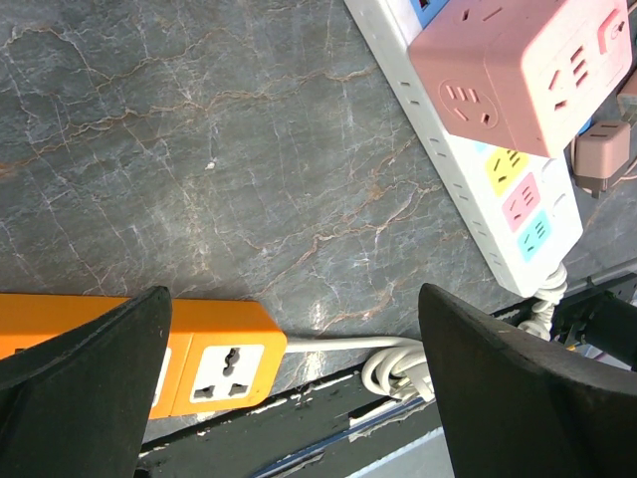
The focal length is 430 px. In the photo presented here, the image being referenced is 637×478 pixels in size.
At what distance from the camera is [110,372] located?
0.324 feet

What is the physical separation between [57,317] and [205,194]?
3.24 inches

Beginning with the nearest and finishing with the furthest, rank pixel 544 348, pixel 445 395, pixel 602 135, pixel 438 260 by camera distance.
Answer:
pixel 544 348, pixel 445 395, pixel 438 260, pixel 602 135

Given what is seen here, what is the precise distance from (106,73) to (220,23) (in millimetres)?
51

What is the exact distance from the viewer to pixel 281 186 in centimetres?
22.6

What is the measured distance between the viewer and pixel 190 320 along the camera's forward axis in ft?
0.666

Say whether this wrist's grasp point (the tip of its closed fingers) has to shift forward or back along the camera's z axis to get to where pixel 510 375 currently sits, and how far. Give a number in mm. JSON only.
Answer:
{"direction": "back", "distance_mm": 63}

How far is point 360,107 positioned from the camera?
0.234 metres

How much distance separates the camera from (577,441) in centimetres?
6.7

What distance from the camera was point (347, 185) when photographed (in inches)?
9.86

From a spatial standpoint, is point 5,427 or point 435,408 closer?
point 5,427

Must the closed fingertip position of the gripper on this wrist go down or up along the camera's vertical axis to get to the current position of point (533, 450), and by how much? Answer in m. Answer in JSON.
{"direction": "down", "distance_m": 0.019}

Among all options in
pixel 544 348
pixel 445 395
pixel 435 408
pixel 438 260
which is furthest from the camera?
pixel 435 408

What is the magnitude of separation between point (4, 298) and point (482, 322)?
179mm

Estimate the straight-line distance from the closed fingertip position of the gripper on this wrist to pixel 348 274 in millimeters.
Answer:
134

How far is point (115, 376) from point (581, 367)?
10.0 cm

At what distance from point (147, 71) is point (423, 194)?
0.187 meters

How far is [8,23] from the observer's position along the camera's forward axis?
0.462ft

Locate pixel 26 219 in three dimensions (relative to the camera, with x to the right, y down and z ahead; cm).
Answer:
(-11.7, -0.8, 16.6)

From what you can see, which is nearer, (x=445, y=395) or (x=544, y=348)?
(x=544, y=348)

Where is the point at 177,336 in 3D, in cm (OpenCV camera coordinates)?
(-6.3, 4.3, 19.0)

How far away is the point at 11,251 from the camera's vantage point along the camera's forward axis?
167 millimetres

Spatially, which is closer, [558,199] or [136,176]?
[136,176]

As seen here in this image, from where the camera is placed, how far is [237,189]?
0.698ft

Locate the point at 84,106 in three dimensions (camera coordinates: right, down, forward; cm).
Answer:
(-9.1, -5.2, 16.2)

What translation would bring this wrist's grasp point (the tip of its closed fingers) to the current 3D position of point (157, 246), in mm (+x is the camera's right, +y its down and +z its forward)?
(-67, -16, 52)

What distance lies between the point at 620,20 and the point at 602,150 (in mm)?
200
